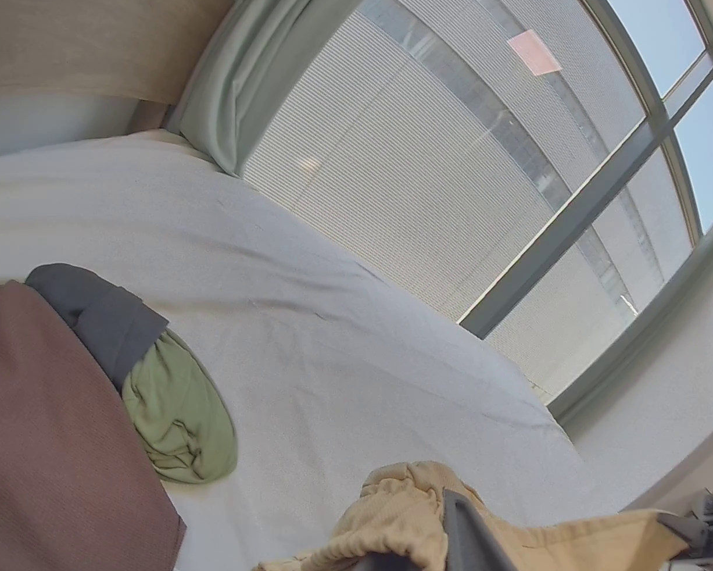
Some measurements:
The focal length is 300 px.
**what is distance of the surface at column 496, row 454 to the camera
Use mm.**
540

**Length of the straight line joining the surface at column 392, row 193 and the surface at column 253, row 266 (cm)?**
82.3

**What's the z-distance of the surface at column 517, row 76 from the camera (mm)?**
1068

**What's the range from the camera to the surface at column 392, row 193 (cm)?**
125.8

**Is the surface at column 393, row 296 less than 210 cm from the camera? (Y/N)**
Y

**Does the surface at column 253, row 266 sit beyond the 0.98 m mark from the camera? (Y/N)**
N

